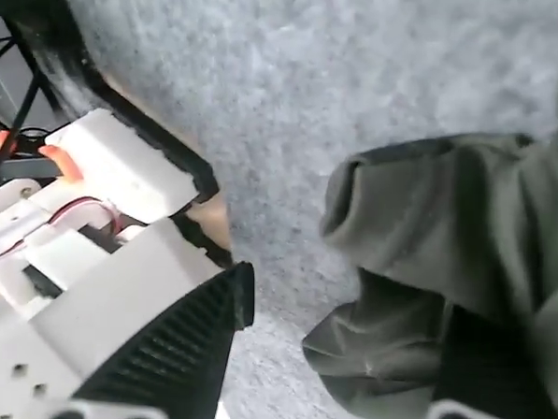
deeper object, the spot at pixel (72, 40) vs the spot at pixel (399, 104): The spot at pixel (72, 40).
the spot at pixel (193, 28) z distance from camera: 12.3 cm.
less depth (the spot at pixel (126, 171) vs the spot at pixel (217, 7)): The spot at pixel (217, 7).
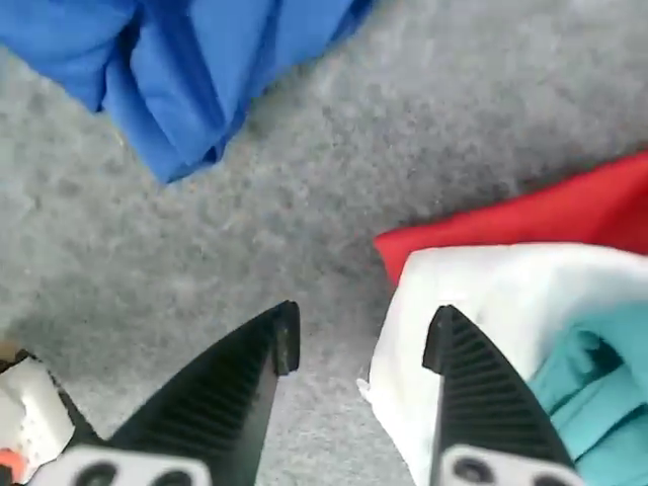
the heaped red shirt at (567, 213) z distance from camera: 15.3 cm.
less depth (the spot at pixel (534, 430) vs the spot at pixel (606, 300)): The spot at pixel (534, 430).
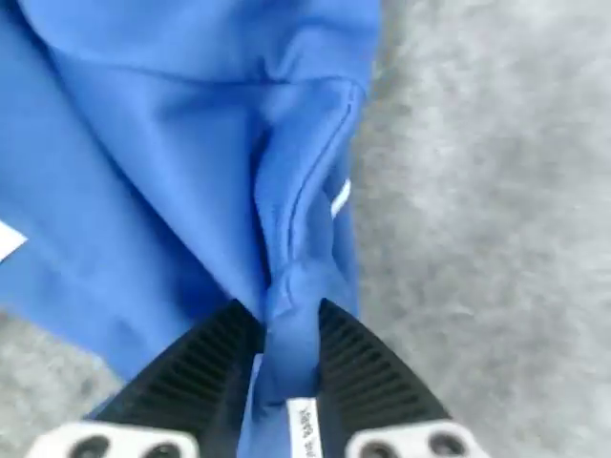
the spot at pixel (490, 23) z distance from camera: 14.9 cm.
less depth (the spot at pixel (286, 350) vs the spot at pixel (573, 26)): The spot at pixel (286, 350).
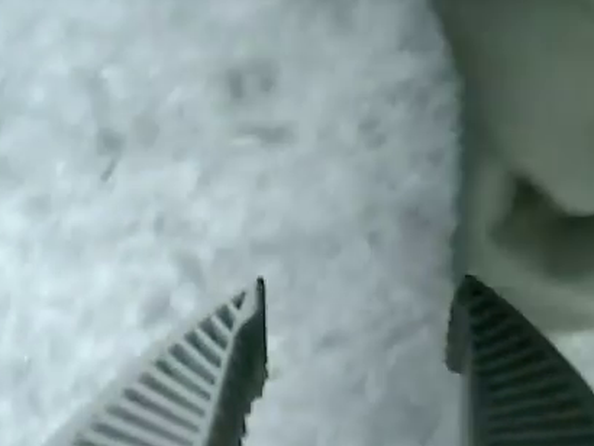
the desk at (81, 64) z distance from camera: 17.2 cm.
less depth (the spot at pixel (207, 413) vs the spot at pixel (496, 267)): The spot at pixel (207, 413).
